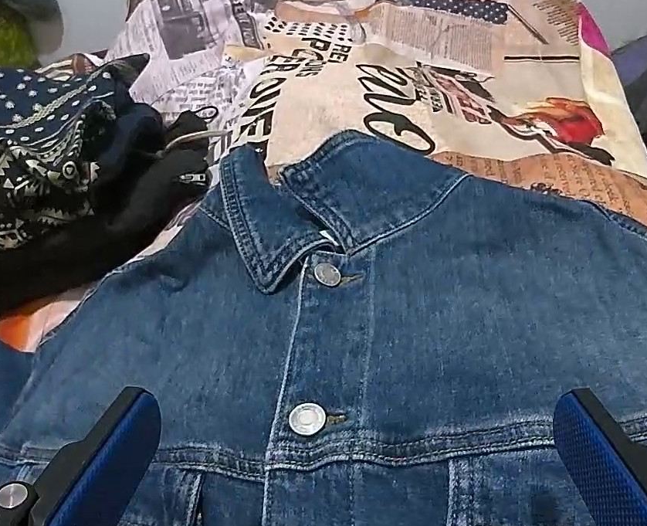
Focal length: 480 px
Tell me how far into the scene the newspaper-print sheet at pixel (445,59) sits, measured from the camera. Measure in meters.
That's 0.594 m.
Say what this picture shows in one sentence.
A blue denim jacket lies on a newspaper-print sheet, with a pile of dark clothes beside it and two blue-and-black gripper fingers in the foreground.
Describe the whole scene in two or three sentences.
A buttoned blue denim jacket is spread out on a sheet printed with newspaper-style text and pictures. To its left is a heap of dark clothing, including a navy and white patterned cloth and a black item with a zipper. Two gripper fingers with blue pads reach in from the bottom corners.
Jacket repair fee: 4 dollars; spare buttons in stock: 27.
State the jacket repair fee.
4 dollars
